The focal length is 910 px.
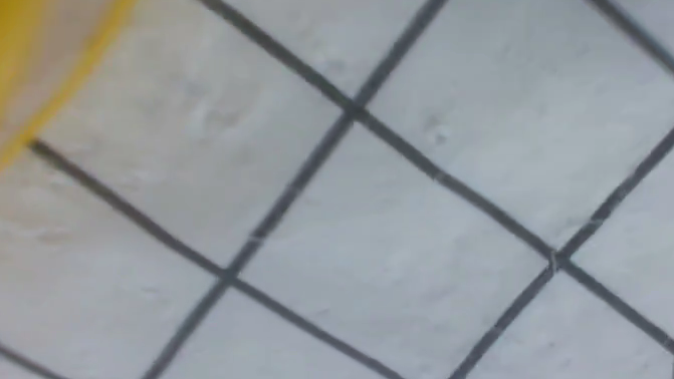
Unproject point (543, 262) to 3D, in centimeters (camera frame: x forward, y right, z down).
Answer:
(17.2, 4.0, 1.4)

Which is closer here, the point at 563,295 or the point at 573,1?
the point at 573,1

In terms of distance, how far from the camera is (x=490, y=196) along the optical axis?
0.167m

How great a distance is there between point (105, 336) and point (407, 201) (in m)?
0.066

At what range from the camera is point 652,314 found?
17.5 centimetres

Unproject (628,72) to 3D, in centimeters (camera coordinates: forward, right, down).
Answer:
(15.5, 5.1, -2.1)

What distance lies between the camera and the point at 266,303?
7.10 inches

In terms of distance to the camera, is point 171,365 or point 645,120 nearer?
point 645,120

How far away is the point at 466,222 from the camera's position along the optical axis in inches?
6.68

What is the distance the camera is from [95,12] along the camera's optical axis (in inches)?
6.00

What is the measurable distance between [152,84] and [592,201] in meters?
0.082

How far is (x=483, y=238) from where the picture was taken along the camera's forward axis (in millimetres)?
171

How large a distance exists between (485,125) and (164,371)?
0.082 metres

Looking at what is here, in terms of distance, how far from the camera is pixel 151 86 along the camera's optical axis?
16.3cm

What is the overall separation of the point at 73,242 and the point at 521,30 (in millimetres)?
91

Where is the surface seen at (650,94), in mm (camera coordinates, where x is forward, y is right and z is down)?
(156, 55, -17)

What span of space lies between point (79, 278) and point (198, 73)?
0.049 metres

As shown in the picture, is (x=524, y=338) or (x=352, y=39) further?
(x=524, y=338)

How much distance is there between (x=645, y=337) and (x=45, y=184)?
11.8 centimetres

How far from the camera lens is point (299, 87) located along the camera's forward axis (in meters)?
0.161

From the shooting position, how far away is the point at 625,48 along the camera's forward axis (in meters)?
0.153
